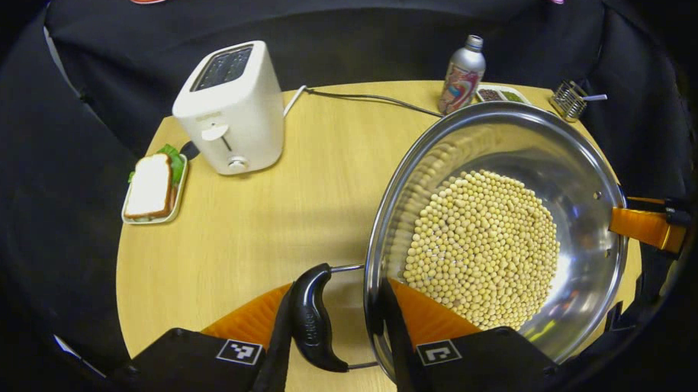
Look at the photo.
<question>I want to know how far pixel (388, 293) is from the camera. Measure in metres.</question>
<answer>0.121</answer>
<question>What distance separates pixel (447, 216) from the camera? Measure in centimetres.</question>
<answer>18.9</answer>
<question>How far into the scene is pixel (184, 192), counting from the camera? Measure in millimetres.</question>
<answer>354</answer>
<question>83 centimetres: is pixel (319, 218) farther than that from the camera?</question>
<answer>no</answer>
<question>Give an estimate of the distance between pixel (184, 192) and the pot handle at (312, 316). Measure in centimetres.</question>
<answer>36.7</answer>
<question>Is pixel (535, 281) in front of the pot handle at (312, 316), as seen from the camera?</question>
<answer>no</answer>
